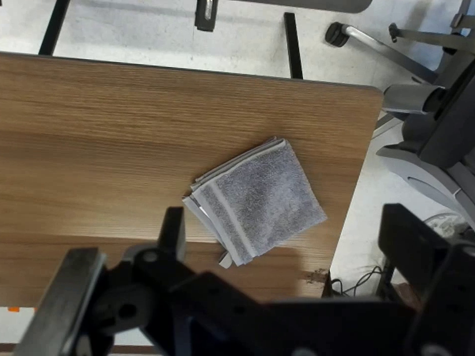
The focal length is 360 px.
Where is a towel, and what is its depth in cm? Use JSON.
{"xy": [253, 203], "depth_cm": 58.2}
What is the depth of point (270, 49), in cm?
116.5
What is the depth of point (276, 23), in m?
1.13
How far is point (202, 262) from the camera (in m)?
0.66
